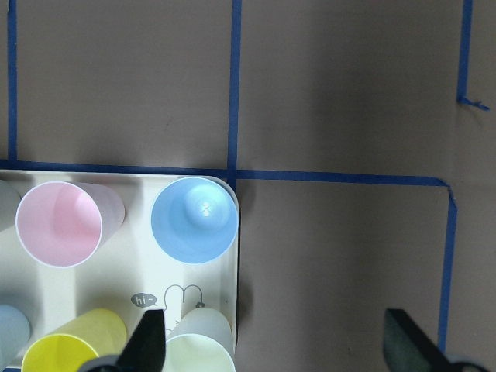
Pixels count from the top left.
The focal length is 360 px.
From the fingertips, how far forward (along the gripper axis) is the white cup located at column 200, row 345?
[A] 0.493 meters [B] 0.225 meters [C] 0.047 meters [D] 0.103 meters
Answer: [B]
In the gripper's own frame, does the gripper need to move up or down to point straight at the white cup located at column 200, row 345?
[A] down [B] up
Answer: [A]
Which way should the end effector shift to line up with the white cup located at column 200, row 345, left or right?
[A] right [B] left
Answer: [B]
